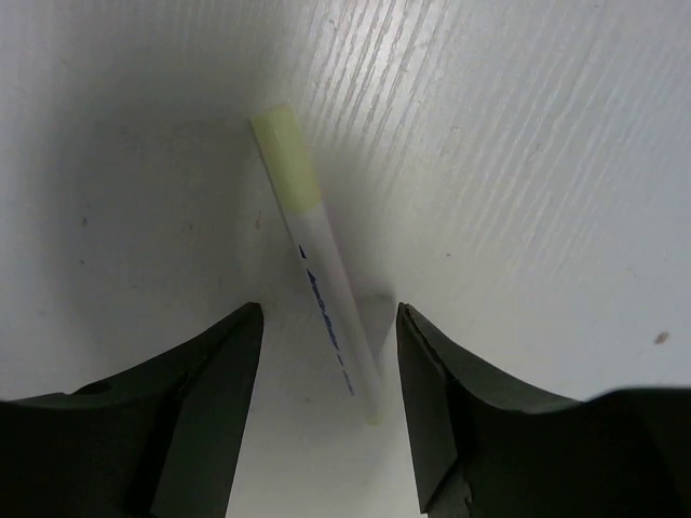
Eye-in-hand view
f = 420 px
Which of the point at <57, 241> and the point at <603, 275> is the camera farther from? Tell me briefly.
I'd go with the point at <603, 275>.
Where along the depth axis is the point at <276, 264>, counting from the camera? Roughly is fine. Tell me briefly.
Close to 6 in.
Tell me if the point at <439, 52> is nearer to the camera than 2.8 in. Return a boolean.
False
depth from camera for the point at <146, 267>
Roughly is fine. Tell me briefly.
Roughly 5 in from the viewpoint.
